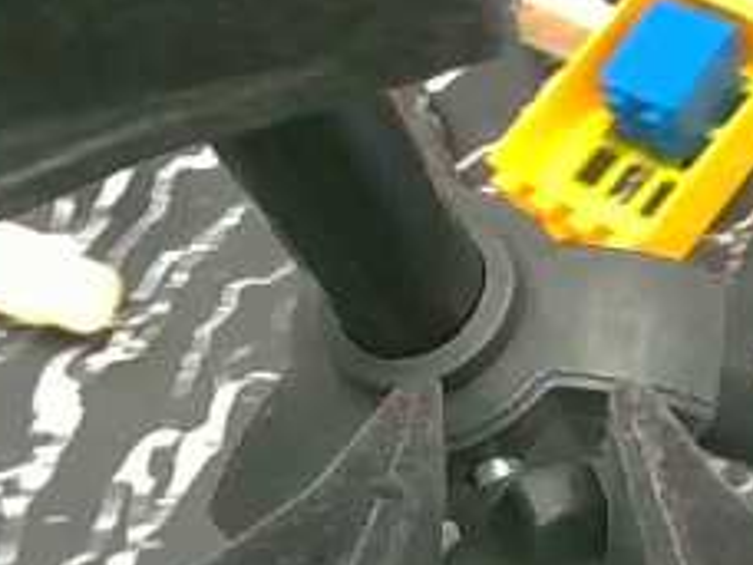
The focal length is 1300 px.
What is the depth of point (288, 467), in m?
0.156
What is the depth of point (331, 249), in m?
0.137
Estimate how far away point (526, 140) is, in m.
0.439
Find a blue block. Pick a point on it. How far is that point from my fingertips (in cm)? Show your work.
Where the fingertips would meet: pixel (523, 420), depth ≈ 14.9 cm
Blue block: pixel (672, 77), depth ≈ 42.8 cm
Forward = object depth - fingertip depth = 42.8 - 14.9 = 27.9 cm
Right of the fingertips ≈ 4.6 cm
Down from the fingertips ≈ -7.6 cm
Distance = sqrt(forward^2 + right^2 + down^2) = sqrt(27.9^2 + 4.6^2 + (-7.6)^2) = 29.3 cm
